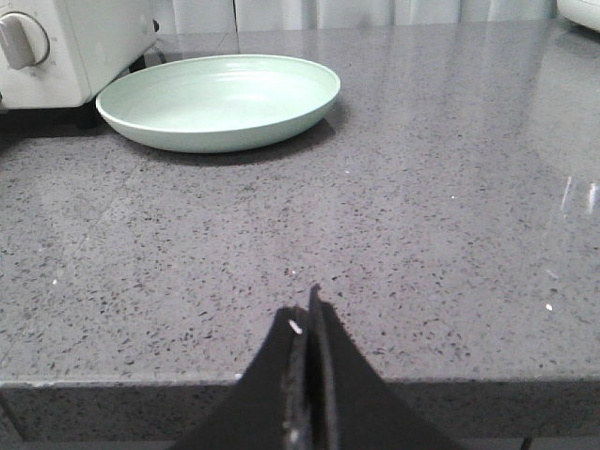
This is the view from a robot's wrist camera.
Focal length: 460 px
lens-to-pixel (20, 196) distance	29.7 centimeters
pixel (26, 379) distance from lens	18.0 centimeters
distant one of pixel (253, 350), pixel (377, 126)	pixel (377, 126)
